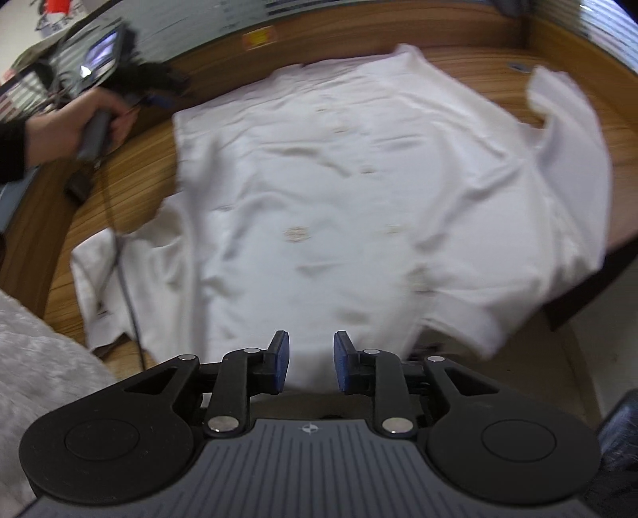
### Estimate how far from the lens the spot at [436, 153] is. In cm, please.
34.4 cm.

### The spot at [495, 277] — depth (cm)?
24.8 cm.

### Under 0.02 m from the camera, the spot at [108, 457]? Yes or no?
No.

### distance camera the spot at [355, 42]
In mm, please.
528 mm.

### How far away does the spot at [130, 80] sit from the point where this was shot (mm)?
274 mm.

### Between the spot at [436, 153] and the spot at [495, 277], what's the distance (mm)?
186 mm.

